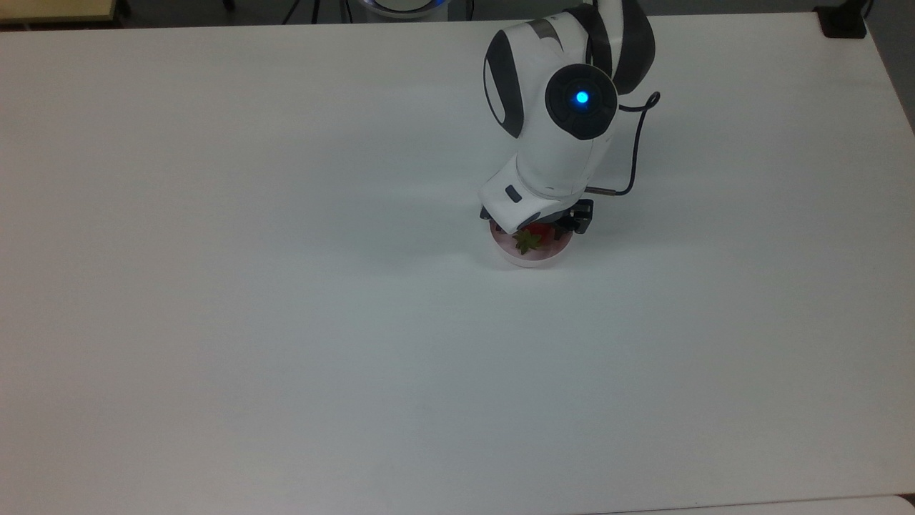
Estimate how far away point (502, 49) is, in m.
0.646
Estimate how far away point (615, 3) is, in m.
0.655
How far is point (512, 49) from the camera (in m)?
0.639
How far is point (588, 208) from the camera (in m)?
0.822
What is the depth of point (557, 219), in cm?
78.9
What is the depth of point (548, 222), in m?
0.787
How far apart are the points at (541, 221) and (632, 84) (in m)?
0.195
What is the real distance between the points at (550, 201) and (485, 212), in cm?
16.1
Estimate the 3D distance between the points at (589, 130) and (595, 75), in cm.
5.3
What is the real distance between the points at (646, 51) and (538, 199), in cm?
18.9
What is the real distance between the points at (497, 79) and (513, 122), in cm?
4.6
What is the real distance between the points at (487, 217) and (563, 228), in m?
0.104
